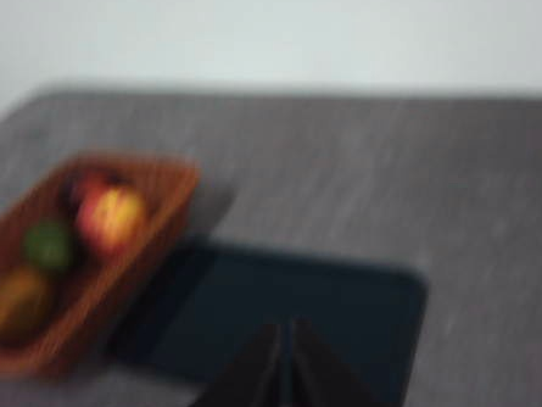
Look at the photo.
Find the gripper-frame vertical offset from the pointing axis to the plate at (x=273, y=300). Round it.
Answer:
20 centimeters down
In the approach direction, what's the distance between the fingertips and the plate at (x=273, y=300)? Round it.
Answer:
approximately 35 centimeters
